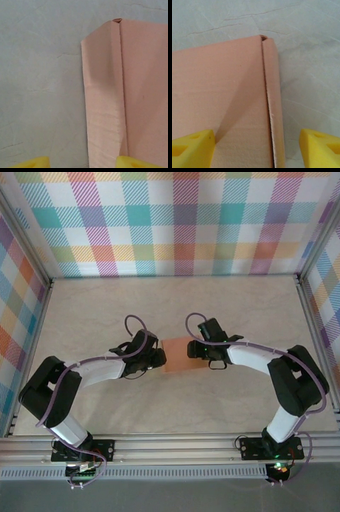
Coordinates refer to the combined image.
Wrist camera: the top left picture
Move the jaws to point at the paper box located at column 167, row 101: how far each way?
Right by 50mm, up by 24mm.
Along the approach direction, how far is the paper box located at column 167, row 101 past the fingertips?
26mm.
